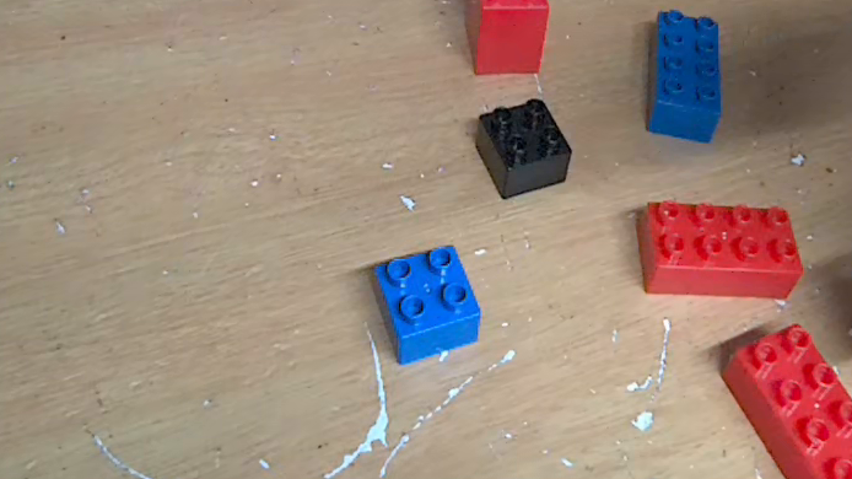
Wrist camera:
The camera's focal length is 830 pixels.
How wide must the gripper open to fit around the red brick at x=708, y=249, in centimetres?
about 3.6 centimetres
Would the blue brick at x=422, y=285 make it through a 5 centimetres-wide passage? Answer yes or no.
yes
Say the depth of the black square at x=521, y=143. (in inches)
about 13.9 inches
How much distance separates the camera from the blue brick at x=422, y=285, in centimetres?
about 30.6 centimetres
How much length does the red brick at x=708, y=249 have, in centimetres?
about 6.7 centimetres
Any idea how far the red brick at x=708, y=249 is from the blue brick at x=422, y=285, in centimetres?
about 11.6 centimetres
